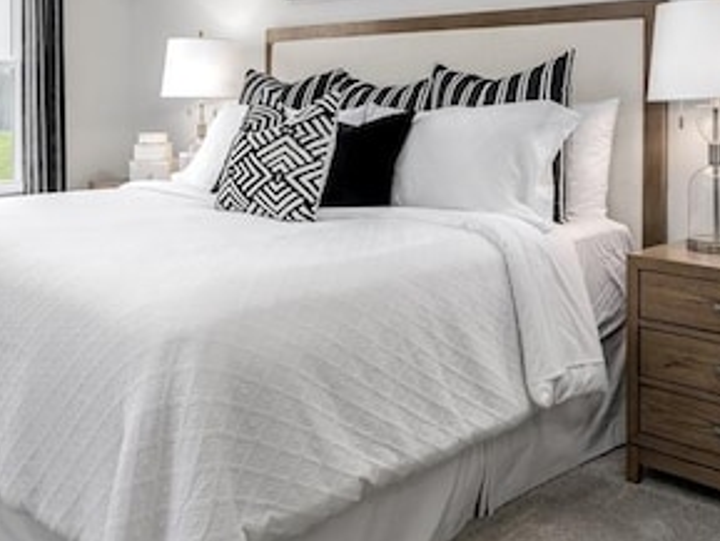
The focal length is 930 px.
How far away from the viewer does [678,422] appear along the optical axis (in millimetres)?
2649

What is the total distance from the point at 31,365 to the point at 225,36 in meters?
3.08

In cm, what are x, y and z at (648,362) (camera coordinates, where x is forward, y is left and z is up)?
(268, -80, -25)

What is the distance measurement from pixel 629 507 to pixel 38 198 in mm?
2148

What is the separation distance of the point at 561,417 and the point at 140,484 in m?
1.51

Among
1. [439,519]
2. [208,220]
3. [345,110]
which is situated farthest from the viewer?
[345,110]

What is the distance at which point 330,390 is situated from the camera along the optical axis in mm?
1915

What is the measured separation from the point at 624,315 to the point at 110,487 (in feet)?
6.06

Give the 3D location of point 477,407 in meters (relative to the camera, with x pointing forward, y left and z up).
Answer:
(2.27, -0.27, -0.32)

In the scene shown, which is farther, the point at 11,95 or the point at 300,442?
the point at 11,95

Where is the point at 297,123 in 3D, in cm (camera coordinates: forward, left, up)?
(294, 20, 47)

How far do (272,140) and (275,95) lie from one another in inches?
30.7

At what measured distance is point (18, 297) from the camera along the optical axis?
6.77 ft

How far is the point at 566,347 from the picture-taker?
8.36 ft

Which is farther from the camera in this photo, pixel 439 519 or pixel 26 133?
pixel 26 133

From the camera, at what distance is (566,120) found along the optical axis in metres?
2.95

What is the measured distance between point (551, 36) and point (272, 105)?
40.6 inches

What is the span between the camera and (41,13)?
15.3 ft

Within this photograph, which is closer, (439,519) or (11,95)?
(439,519)

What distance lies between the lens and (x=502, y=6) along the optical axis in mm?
3517

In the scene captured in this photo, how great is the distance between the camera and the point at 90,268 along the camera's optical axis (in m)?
2.05

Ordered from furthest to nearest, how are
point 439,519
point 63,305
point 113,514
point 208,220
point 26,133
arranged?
point 26,133
point 208,220
point 439,519
point 63,305
point 113,514

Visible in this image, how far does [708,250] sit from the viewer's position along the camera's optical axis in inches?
107
